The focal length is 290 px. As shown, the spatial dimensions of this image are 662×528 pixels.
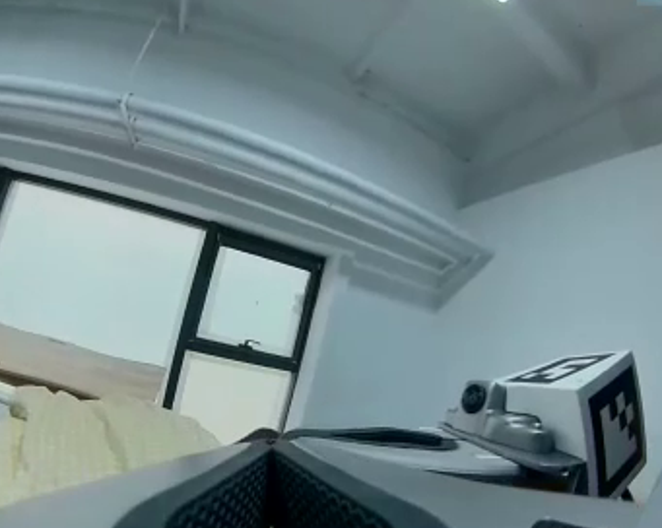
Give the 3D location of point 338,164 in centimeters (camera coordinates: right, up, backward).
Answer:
(7.4, 78.3, -229.2)

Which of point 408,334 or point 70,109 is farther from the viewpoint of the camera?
point 408,334

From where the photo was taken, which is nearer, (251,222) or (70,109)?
(70,109)

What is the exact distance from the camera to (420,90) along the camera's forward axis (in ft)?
8.442

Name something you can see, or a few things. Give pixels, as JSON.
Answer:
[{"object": "garment", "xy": [80, 445]}]

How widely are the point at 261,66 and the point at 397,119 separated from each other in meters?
1.289

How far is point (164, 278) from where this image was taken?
194.4cm

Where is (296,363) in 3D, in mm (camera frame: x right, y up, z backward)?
(-273, -831, -2328)

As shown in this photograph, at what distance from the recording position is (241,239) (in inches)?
88.10

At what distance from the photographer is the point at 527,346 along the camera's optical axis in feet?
6.235

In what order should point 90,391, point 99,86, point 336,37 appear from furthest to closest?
point 336,37
point 99,86
point 90,391

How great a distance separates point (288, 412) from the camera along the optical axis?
2.235m

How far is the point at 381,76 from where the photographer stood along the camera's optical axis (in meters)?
2.496

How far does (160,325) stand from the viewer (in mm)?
1884

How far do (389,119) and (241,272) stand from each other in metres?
1.909

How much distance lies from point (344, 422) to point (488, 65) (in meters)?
3.171

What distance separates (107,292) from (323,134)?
205.2cm

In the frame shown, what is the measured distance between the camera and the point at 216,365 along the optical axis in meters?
2.045
